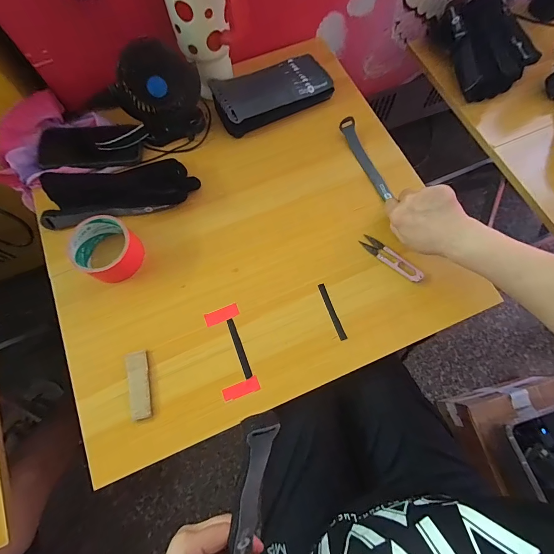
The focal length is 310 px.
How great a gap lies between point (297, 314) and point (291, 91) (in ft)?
1.26

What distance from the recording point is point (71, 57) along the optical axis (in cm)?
51.7

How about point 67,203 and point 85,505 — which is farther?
point 85,505

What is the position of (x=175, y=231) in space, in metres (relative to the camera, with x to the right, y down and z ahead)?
(-0.159, -0.071, 0.482)

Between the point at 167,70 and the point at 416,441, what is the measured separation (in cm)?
65.7

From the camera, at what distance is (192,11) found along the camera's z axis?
1.401 feet

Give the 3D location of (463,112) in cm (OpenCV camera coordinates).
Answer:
(36.7, -32.2, 60.5)

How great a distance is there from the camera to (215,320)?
441 millimetres

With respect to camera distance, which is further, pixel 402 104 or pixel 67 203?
pixel 402 104

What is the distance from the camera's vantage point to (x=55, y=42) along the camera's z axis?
48.9cm

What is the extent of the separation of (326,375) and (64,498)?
800 mm

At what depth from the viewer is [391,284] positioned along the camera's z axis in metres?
0.45

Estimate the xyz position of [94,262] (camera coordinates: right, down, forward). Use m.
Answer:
(-0.276, -0.022, 0.467)

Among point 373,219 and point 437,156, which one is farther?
point 437,156

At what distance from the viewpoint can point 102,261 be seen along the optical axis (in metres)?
0.47

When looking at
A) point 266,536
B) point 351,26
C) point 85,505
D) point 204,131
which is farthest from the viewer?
point 85,505

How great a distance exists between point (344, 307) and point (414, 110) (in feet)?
3.26

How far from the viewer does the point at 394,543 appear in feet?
0.93

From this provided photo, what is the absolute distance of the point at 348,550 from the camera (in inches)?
11.90

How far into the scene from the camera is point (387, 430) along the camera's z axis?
433 millimetres

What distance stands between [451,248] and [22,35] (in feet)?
2.25

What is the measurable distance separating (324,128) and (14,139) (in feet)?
1.68

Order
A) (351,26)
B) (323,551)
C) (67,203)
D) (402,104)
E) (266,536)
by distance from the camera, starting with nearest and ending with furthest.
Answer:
(323,551) < (266,536) < (67,203) < (351,26) < (402,104)
